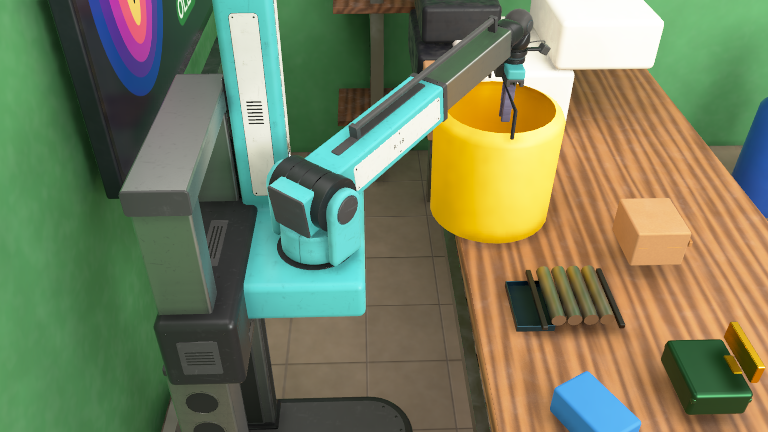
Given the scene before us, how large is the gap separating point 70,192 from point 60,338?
1.125 feet

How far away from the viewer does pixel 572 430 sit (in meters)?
1.44

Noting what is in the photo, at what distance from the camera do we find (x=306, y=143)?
3.69 meters

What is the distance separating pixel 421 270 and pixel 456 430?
32.15 inches

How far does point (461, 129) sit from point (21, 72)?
1.04 metres

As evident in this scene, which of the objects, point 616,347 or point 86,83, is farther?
point 616,347

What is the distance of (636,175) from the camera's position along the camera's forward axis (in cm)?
224.5

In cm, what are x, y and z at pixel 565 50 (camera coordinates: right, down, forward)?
(62.1, -56.7, 232.0)

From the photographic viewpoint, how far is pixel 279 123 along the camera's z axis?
1.38 metres

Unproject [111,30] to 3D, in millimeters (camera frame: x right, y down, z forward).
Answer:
(-650, -443, 1616)

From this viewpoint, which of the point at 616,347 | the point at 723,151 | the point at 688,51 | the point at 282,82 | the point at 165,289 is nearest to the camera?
the point at 165,289

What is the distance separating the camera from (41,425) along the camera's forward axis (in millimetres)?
1453

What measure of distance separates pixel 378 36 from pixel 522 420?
6.594ft

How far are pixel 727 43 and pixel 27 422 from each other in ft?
11.29

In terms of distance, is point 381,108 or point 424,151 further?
point 424,151

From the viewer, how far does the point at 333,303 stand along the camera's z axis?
52.35 inches

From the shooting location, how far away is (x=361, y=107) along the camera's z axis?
3332 mm

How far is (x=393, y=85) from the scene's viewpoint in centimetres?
349.5

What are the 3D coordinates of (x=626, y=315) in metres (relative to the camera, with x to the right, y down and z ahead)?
(0.619, 0.254, 1.731)

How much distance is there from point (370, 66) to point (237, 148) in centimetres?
181.1

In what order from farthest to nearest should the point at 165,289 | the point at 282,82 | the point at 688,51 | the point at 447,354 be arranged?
the point at 688,51 > the point at 447,354 > the point at 282,82 > the point at 165,289

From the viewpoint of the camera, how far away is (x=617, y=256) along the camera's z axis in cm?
191.5

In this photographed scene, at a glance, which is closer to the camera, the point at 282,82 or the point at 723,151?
the point at 282,82
